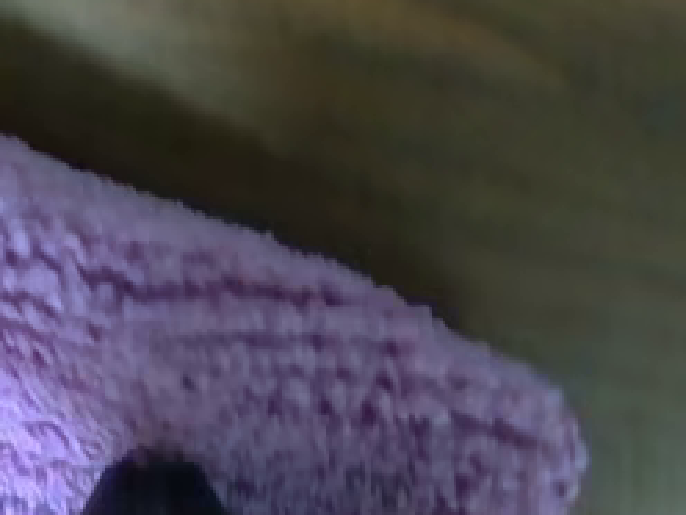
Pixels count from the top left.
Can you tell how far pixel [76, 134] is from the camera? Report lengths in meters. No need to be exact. I'd say 0.08 meters.
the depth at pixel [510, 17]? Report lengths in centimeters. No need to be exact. I'd say 9 centimeters.
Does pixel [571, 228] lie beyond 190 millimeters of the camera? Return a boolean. False
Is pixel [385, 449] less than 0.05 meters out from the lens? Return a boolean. False
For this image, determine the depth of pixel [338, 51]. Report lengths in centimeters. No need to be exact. 9 centimeters.
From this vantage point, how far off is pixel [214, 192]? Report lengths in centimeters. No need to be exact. About 9 centimeters.
